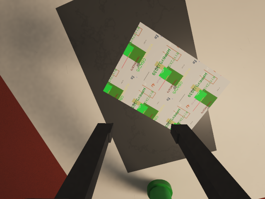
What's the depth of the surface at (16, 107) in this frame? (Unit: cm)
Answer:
Approximately 124 cm
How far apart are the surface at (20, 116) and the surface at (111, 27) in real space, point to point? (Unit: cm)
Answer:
Approximately 142 cm
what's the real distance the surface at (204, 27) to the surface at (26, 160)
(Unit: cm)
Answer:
Approximately 189 cm
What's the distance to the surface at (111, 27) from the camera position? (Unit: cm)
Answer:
Approximately 35 cm
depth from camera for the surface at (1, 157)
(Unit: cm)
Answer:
Approximately 142 cm
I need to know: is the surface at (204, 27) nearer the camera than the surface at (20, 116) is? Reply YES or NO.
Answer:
YES
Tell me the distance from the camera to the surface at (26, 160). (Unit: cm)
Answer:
Approximately 141 cm
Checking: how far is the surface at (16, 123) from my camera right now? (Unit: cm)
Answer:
Approximately 129 cm
